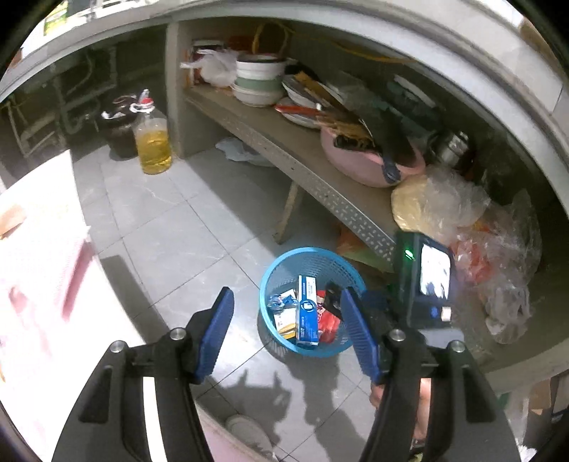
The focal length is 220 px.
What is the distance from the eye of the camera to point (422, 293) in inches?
5.51

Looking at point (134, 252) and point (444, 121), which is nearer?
point (444, 121)

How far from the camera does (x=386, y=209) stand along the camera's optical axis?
1.377ft

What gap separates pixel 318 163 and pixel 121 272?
26.83 inches

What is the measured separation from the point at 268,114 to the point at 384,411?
0.663m

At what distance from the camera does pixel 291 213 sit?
0.617m

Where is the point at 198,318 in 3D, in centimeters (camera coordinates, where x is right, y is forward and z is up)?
(-3.8, 8.8, -3.5)

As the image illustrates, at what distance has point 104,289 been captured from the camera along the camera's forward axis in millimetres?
133

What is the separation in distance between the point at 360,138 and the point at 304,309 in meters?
0.393

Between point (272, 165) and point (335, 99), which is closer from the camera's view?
point (335, 99)

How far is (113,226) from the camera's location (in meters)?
0.643

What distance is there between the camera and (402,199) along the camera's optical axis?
15.77 inches

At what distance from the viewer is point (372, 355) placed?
6.7cm

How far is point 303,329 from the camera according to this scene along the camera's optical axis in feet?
1.538

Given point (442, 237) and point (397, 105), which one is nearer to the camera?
point (442, 237)

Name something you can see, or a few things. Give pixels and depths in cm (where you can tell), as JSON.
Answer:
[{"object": "blue mesh basket", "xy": [280, 263]}, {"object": "dark pot", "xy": [118, 131], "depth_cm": 68.9}, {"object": "pink basin", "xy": [356, 159], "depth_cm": 38.2}, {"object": "low shelf", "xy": [320, 177], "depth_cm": 43.6}]

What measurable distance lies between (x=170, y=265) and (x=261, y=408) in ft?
1.690

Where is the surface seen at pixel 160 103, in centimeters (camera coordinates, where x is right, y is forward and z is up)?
(-57.5, 74.4, 62.9)
